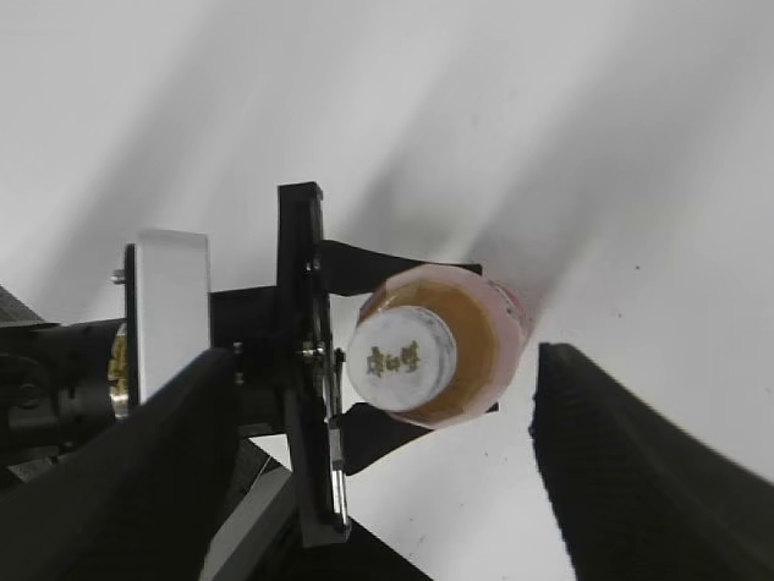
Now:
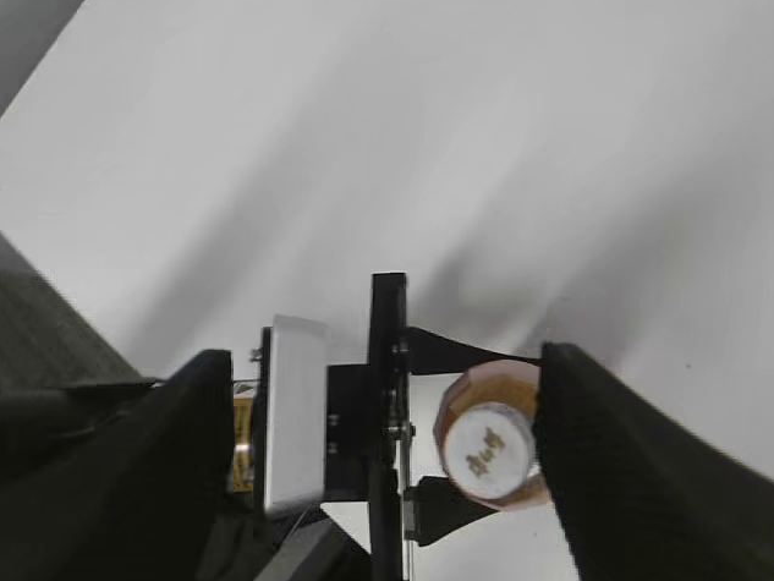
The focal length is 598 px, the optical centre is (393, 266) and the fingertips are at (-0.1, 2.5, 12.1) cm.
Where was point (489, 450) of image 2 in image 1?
[400, 356]
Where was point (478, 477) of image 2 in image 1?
[386, 384]
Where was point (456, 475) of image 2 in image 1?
[364, 387]
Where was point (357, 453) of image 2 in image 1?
[269, 382]
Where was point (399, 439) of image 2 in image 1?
[321, 366]
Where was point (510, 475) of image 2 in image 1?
[425, 382]
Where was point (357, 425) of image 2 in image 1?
[266, 351]
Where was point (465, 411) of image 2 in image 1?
[373, 315]
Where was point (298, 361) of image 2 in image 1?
[170, 276]
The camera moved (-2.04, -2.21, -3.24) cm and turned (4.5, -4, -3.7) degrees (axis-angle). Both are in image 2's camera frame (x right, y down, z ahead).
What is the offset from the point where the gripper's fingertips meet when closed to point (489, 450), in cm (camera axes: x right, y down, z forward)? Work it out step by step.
Match in image 1: (400, 356)
Lens distortion: small
With the camera's turn undone = (400, 356) rotated by (-4.5, 4, 3.7) degrees = (435, 407)
Parallax in x = 435 - 489 = -54 px
Pixels from centre = 435 - 393 = 42 px
Depth = (focal length × move right - pixels from centre × move ahead) / parallax = (598 × (-2.04) - 42 × (-3.24)) / (-54) = (-1219.92 - (-136.08)) / (-54) = -1083.84 / (-54) = 20.1 cm
Right of the camera = (x - centre x) × depth / focal length = (489 - 393) × 20.1 / 598 = 3.2 cm
Down from the camera = (y - centre y) × depth / focal length = (450 - 266) × 20.1 / 598 = 6.2 cm
From the fingertips = (right, down, depth) - fingertips = (3.2, 6.2, 20.1) - (-0.1, 2.5, 12.1) = (3.3, 3.7, 8.0) cm
Between the fingers? no
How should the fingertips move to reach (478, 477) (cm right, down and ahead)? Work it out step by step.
Match in image 1: (386, 384)
Lens distortion: small
With the camera's turn undone = (386, 384) rotated by (-4.5, 4, 3.7) degrees = (419, 434)
Parallax in x = 419 - 478 = -59 px
Pixels from centre = 419 - 393 = 26 px
Depth = (focal length × move right - pixels from centre × move ahead) / parallax = (598 × (-2.04) - 26 × (-3.24)) / (-59) = (-1219.92 - (-84.24)) / (-59) = -1135.68 / (-59) = 19.2 cm
Right of the camera = (x - centre x) × depth / focal length = (478 - 393) × 19.2 / 598 = 2.7 cm
Down from the camera = (y - centre y) × depth / focal length = (477 - 266) × 19.2 / 598 = 6.8 cm
From the fingertips = (right, down, depth) - fingertips = (2.7, 6.8, 19.2) - (-0.1, 2.5, 12.1) = (2.8, 4.3, 7.1) cm
Between the fingers? no
